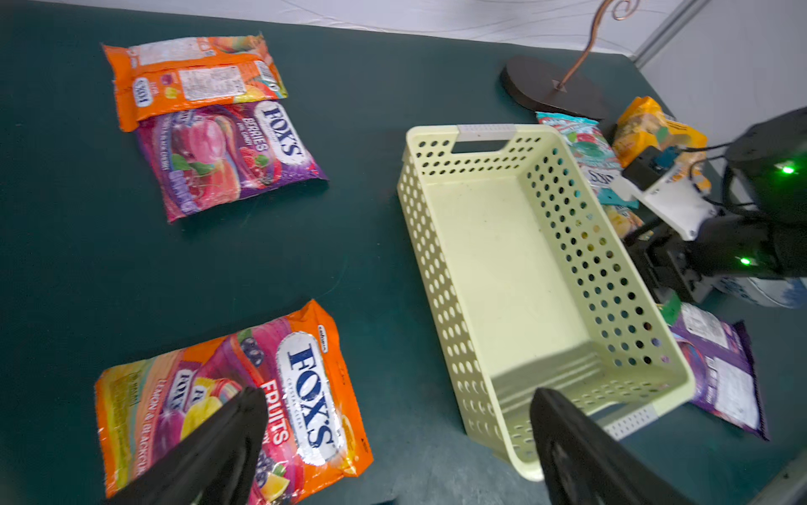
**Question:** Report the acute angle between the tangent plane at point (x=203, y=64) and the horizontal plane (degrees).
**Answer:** 8°

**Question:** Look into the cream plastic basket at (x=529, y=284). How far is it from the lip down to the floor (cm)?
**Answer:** 8cm

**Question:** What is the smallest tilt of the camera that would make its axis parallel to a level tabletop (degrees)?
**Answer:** 63°

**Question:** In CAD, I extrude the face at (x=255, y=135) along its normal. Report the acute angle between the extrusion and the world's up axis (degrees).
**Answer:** 9°

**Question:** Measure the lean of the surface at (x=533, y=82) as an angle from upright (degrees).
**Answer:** 89°

